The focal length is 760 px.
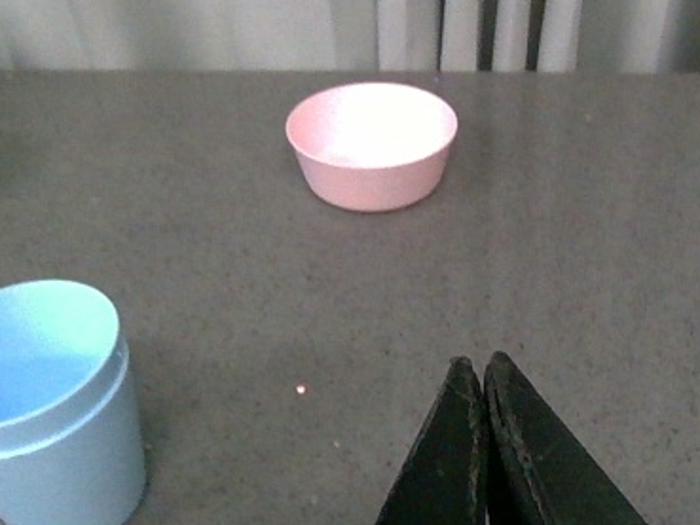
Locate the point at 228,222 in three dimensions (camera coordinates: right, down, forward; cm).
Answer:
(-8.1, -2.8, 52.0)

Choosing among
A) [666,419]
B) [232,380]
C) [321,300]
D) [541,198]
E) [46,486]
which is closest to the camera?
[46,486]

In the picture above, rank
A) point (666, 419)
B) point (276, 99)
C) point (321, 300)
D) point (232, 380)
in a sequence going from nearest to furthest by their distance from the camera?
point (666, 419) → point (232, 380) → point (321, 300) → point (276, 99)

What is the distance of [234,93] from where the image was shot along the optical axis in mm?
672

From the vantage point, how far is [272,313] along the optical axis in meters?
0.445

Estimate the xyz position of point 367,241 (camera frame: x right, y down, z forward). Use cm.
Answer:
(1.2, -1.4, 49.3)

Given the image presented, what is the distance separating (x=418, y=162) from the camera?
484 mm

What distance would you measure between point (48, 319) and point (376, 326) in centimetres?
17.2

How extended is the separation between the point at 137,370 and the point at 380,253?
0.525 ft

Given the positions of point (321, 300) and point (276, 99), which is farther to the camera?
point (276, 99)

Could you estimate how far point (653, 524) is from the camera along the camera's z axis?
32.5 cm

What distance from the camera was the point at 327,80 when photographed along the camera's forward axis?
686 mm

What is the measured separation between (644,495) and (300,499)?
154 millimetres

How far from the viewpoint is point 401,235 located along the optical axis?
496 millimetres

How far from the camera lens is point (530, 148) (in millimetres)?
576

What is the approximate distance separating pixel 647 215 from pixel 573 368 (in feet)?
0.523

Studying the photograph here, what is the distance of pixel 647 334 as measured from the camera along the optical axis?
41.3 centimetres

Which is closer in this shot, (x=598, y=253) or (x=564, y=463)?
(x=564, y=463)

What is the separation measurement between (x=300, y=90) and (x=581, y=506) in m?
0.631

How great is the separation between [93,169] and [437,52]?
0.318 m

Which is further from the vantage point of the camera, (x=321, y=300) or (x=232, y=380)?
(x=321, y=300)

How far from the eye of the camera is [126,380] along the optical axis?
1.018 feet

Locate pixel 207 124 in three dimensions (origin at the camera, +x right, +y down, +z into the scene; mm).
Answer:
(-117, -115, 630)
